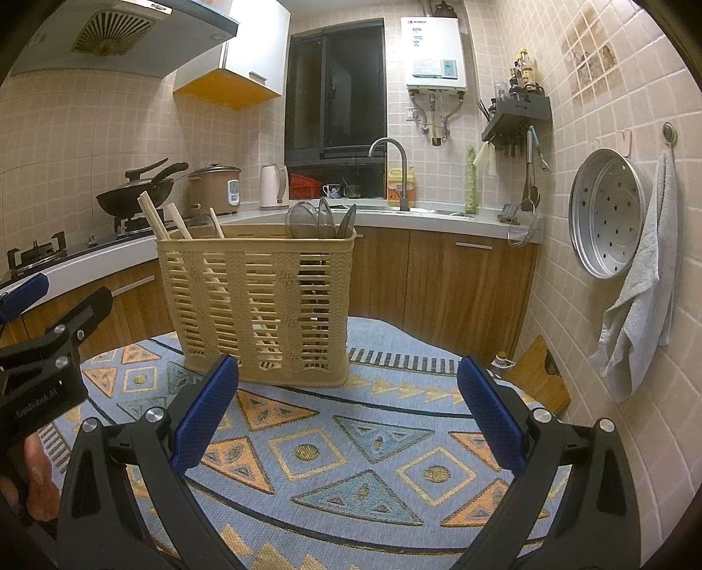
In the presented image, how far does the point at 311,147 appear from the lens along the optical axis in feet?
5.436

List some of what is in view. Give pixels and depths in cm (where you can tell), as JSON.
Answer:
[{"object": "tap", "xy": [404, 175], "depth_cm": 132.9}, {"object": "towel", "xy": [640, 281]}, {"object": "steamer tray", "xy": [607, 219]}]

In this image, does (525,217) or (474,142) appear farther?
(474,142)

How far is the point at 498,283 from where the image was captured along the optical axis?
959mm

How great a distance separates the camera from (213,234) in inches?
10.75

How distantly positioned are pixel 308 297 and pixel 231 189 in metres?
1.167

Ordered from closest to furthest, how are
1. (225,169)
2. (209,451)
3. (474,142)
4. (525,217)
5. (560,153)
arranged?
(209,451)
(560,153)
(525,217)
(225,169)
(474,142)

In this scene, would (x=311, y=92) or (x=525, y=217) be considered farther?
(x=311, y=92)

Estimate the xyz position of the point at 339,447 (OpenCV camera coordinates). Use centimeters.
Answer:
(-0.9, 13.2, 19.1)

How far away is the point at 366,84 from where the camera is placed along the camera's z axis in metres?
1.393

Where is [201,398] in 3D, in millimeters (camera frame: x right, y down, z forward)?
(-49, 37, 74)

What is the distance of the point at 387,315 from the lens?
1155 mm

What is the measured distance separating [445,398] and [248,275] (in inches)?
8.67

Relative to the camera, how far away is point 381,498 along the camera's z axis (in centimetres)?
14.6

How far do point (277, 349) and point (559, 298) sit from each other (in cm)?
82.4

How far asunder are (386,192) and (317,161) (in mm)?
526

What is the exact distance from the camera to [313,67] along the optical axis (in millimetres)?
1455

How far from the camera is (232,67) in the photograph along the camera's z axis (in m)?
0.847
